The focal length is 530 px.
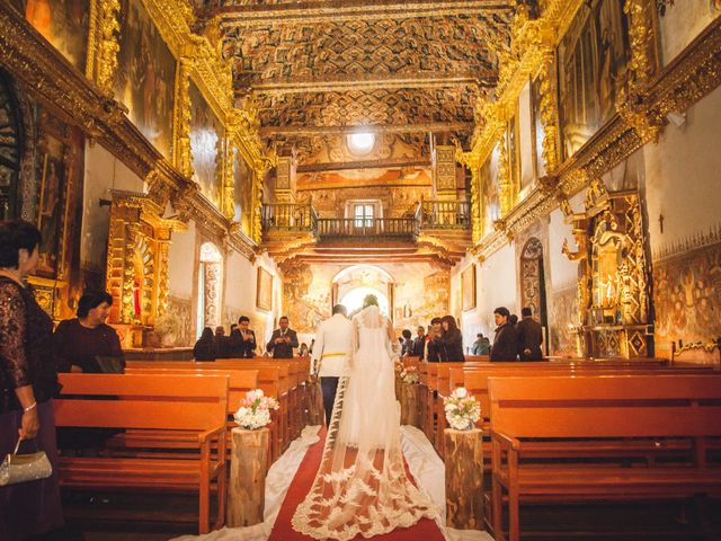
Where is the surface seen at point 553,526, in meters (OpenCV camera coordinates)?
(1.44, 1.91, 3.95)

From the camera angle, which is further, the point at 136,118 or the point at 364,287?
the point at 364,287

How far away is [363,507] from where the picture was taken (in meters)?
4.30

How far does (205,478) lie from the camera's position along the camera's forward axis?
12.4ft

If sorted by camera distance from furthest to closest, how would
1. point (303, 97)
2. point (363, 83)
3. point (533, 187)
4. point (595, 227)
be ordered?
point (303, 97) > point (363, 83) > point (533, 187) > point (595, 227)

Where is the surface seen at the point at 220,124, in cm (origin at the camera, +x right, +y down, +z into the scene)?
(-445, -463, 1678)

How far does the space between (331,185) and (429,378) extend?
69.2 feet

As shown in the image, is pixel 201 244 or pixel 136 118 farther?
pixel 201 244

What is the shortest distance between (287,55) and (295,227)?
6.72 m

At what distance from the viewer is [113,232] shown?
8.59 metres

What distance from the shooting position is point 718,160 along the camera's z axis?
6418mm

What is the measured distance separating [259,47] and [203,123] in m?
4.65

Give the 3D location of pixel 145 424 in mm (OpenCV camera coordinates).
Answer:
(-1656, 1186, 4082)

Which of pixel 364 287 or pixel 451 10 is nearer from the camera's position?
pixel 451 10

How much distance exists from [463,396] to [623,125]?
6755 millimetres

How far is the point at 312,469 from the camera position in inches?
235

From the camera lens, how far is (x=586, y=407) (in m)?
3.89

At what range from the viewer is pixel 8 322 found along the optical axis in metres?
2.67

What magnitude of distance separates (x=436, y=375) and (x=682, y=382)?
3671 mm

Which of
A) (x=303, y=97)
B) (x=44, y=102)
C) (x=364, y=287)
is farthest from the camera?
(x=364, y=287)

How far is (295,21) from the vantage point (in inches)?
577

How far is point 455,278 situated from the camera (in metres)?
25.0

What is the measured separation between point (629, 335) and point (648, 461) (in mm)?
3979
